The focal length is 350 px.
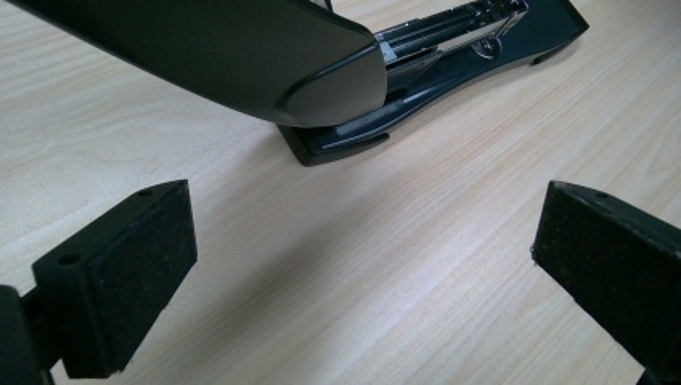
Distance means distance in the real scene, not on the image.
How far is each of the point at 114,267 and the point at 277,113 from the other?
6.3cm

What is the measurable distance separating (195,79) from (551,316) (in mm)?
202

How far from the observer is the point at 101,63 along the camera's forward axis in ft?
0.55

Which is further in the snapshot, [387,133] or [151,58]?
[387,133]

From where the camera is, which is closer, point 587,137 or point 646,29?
point 587,137

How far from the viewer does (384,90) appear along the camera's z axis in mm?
134

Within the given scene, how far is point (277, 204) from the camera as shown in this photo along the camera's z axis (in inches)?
6.60

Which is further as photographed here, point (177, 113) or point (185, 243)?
point (177, 113)

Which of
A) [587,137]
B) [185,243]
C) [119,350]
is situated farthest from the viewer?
[587,137]

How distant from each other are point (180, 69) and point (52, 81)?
0.14 metres

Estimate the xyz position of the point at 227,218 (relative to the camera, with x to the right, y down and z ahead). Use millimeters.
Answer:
(-52, 12, 160)

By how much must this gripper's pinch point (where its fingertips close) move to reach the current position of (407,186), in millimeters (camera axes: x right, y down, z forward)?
(26, -5, 76)

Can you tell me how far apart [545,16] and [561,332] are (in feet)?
0.66

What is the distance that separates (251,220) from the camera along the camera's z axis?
0.16 m

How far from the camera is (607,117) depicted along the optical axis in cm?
24.3

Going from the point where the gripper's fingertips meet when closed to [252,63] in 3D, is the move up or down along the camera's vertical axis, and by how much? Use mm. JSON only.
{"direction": "up", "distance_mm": 32}

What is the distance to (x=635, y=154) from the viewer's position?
23.8 cm

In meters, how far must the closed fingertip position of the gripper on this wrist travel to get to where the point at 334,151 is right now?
0.07

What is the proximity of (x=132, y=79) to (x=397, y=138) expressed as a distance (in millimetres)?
139

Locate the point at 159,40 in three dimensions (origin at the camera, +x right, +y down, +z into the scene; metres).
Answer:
(-0.033, -0.028, 0.064)

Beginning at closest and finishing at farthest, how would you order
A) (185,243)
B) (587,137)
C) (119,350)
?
(119,350)
(185,243)
(587,137)

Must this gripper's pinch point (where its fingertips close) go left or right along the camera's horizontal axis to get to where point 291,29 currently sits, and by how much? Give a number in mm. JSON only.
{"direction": "left", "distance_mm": 21}

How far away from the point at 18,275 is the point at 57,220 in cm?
2.4

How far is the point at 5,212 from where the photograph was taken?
14.0 centimetres

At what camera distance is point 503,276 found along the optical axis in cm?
18.4

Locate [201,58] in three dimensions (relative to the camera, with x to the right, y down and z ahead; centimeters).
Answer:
(-2.9, -2.8, 7.2)

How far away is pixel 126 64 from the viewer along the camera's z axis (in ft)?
0.56
